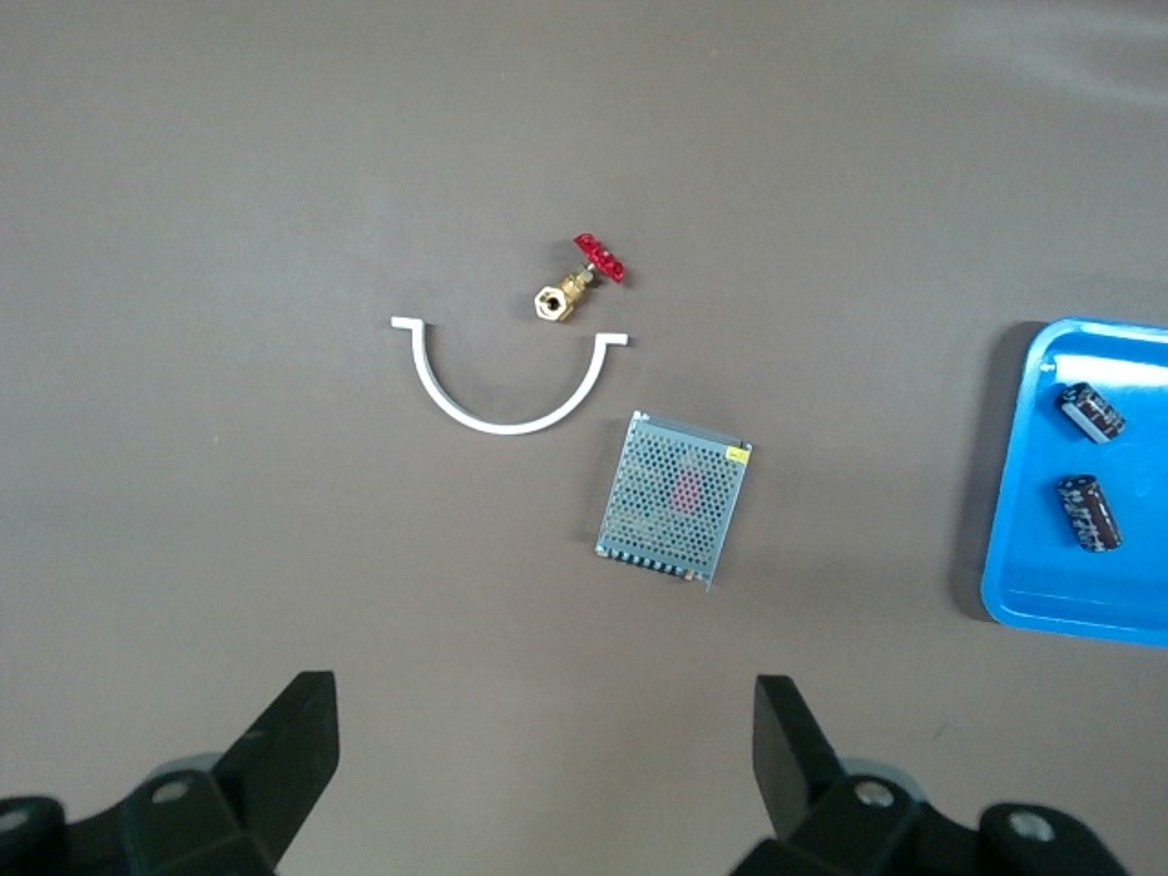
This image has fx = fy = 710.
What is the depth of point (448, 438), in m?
0.623
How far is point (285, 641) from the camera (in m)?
0.647
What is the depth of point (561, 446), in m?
0.621
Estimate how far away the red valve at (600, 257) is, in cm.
55.9
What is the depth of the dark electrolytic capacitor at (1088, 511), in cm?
58.6
